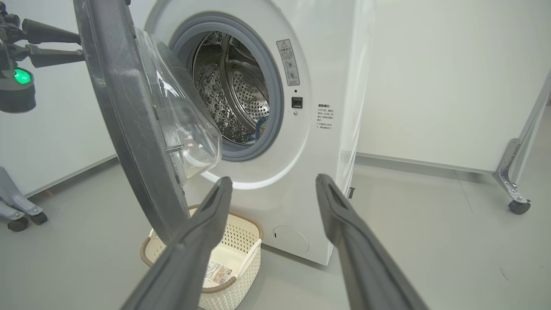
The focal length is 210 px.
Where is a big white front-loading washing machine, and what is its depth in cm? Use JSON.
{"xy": [289, 84], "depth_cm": 41.5}
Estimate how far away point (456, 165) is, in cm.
95.2
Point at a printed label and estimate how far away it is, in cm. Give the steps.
Location: (284, 44)
Edges: (282, 40), (295, 85)
Apparent size = sqrt((295 - 282)^2 + (85 - 40)^2) = 47 px
True size: about 8.3 cm
Depth = focal length * true size / apparent size = 210 * 8.3 / 47 = 37.1 cm
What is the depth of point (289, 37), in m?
0.375
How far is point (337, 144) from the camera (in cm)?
41.0
